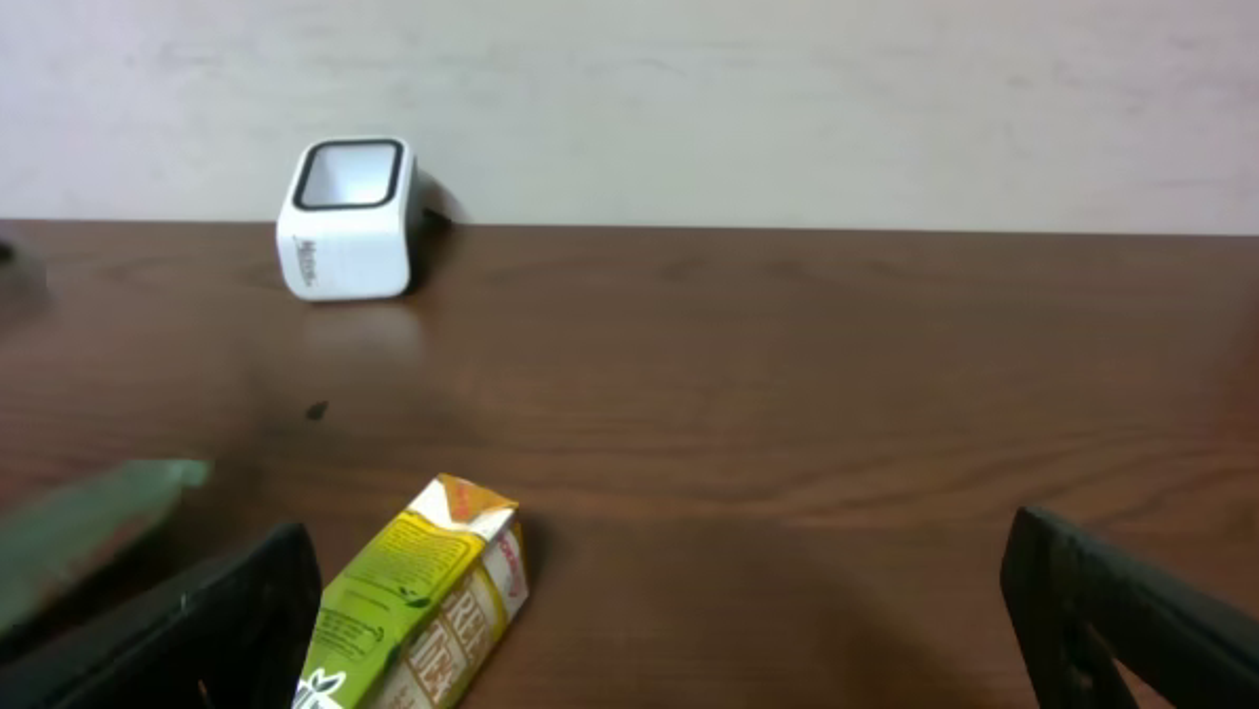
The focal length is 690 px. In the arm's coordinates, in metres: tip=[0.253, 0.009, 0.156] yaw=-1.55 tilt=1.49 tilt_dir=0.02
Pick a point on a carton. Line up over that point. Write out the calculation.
Carton: at (412, 596)
Going straight down, the gripper lands: below the image
Gap right in the image ≈ -0.075 m
Gap up in the image ≈ 0.079 m
Image right, in the arm's axes = (cos(yaw), sin(yaw)) = (cos(-1.55), sin(-1.55)) = (0.021, -1.000)
Image up, in the arm's axes = (-sin(yaw), cos(yaw)) = (1.000, 0.021)
Move = gap right × image right + gap up × image up = -0.075 × (0.021, -1.000) + 0.079 × (1.000, 0.021) = (0.077, 0.077) m
Target = tip + move = (0.253, 0.009) + (0.077, 0.077) = (0.330, 0.086) m
Length of the move = √(0.077² + 0.077²) = 0.109 m
Already lined up (within 0.02 m)? 0.109 ≥ 0.02, so no
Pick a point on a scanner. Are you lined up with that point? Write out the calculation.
Scanner: at (351, 218)
Going straight down, the gripper lands: below the image
Gap right in the image ≈ -0.208 m
Gap up in the image ≈ 0.379 m
Image right, in the arm's axes = (cos(yaw), sin(yaw)) = (cos(-1.55), sin(-1.55)) = (0.021, -1.000)
Image up, in the arm's axes = (-sin(yaw), cos(yaw)) = (1.000, 0.021)
Move = gap right × image right + gap up × image up = -0.208 × (0.021, -1.000) + 0.379 × (1.000, 0.021) = (0.375, 0.216) m
Target = tip + move = (0.253, 0.009) + (0.375, 0.216) = (0.628, 0.225) m
Length of the move = √(0.375² + 0.216²) = 0.433 m
Lined up (within 0.02 m)? 0.433 ≥ 0.02, so no
